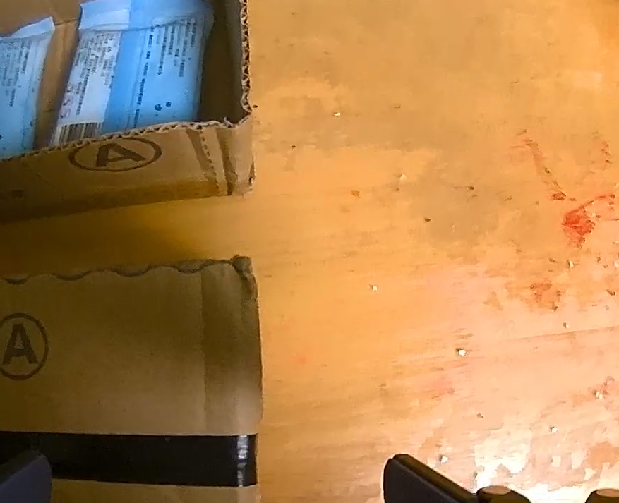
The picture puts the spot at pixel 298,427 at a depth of 0.240 m.
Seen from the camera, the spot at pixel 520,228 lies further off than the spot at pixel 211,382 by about 0.115 m.
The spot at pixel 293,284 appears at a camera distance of 0.254 m.
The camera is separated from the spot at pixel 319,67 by 0.282 m.
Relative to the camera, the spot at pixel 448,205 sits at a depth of 0.271 m.
